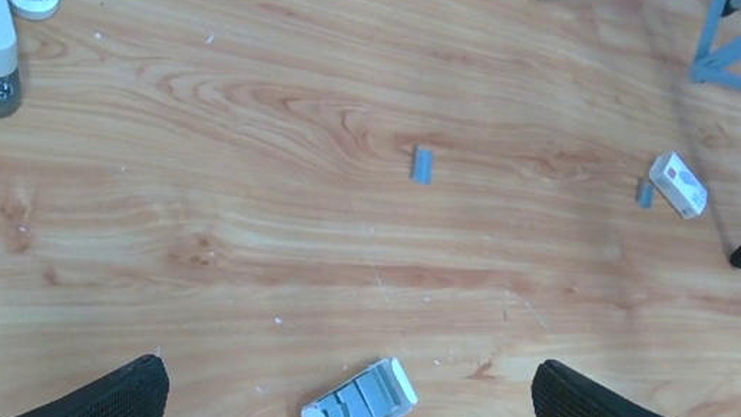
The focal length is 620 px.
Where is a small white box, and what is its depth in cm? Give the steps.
Pixel: (671, 174)
Opposite edges: (657, 159), (701, 212)
Size in the image = sqrt((701 - 657)^2 + (212 - 159)^2) = 69 px
True size ≈ 6.2 cm
Depth = focal length * true size / size in the image = 620 * 6.2 / 69 = 55.7 cm
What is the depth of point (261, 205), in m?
0.358
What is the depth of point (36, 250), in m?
0.294
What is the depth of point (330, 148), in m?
0.391
